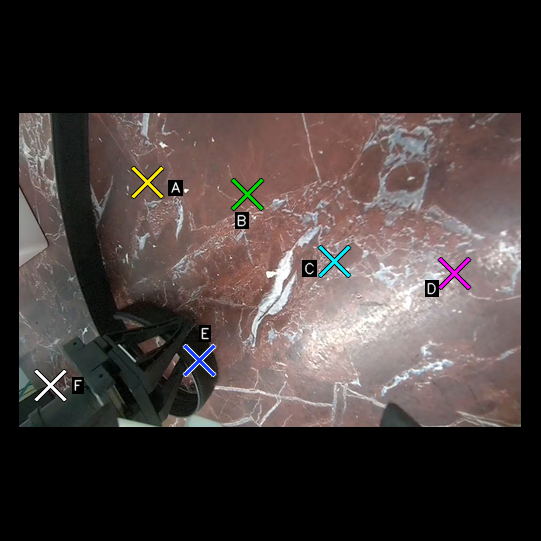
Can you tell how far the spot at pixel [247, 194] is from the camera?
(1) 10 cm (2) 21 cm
(2) 21 cm

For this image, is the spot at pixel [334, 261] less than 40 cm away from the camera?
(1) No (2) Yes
(2) Yes

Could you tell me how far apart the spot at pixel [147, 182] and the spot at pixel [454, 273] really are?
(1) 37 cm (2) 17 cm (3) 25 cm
(3) 25 cm

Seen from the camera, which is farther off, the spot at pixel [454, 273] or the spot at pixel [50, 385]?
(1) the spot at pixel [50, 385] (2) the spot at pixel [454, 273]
(1) the spot at pixel [50, 385]

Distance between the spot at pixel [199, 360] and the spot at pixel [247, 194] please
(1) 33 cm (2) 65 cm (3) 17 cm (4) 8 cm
(3) 17 cm

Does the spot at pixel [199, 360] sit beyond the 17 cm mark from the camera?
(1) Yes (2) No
(1) Yes

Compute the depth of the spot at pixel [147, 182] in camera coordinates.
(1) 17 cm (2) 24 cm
(2) 24 cm

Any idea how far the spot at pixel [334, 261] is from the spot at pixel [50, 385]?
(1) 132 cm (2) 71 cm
(2) 71 cm

